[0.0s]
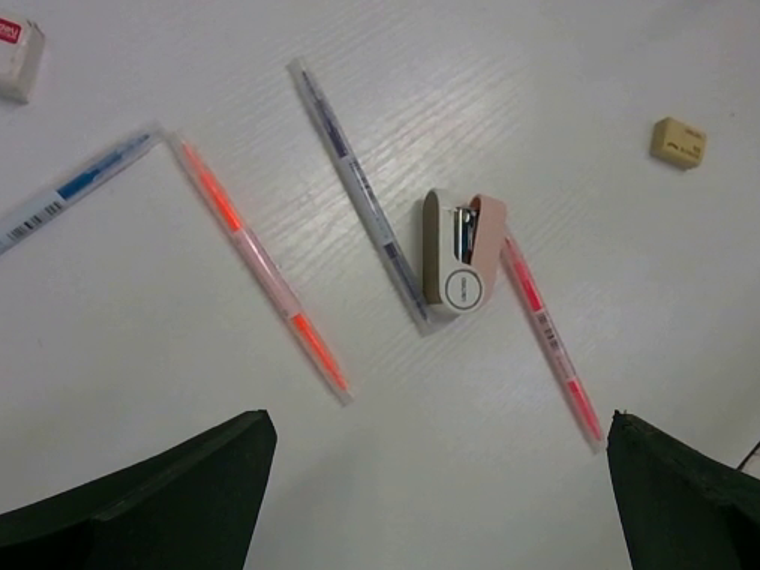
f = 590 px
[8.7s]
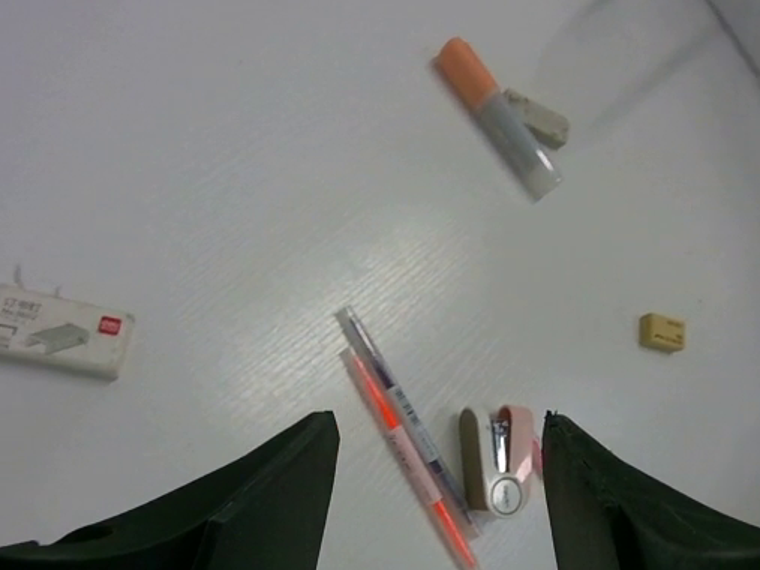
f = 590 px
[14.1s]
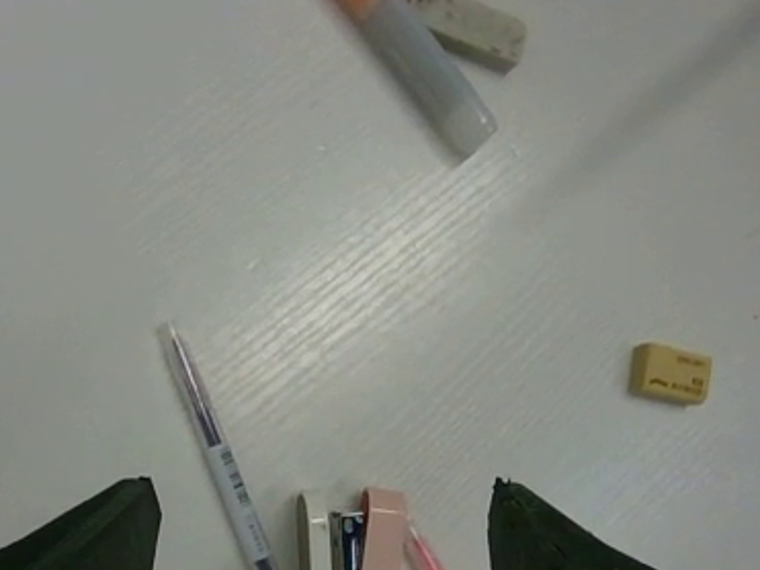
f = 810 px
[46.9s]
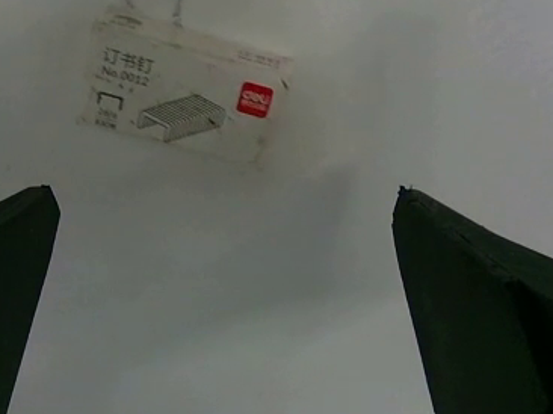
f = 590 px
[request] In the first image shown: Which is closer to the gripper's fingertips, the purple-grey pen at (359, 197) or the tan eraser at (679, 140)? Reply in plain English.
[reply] Of the purple-grey pen at (359, 197) and the tan eraser at (679, 140), the fingers are closer to the purple-grey pen.
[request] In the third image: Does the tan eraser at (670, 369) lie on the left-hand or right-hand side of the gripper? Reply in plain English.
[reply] To grasp the tan eraser at (670, 369), the jaws have to slide right.
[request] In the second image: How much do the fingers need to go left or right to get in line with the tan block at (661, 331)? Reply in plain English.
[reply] The arm's lateral step to align the jaws with the tan block at (661, 331) is 154 millimeters to the right.
